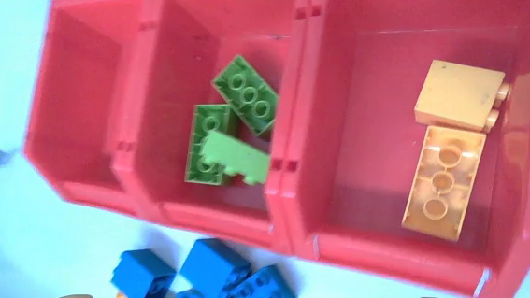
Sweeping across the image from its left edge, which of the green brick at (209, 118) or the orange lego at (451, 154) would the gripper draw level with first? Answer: The green brick
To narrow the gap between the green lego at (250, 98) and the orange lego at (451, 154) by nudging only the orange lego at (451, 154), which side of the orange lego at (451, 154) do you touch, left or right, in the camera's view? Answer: Right
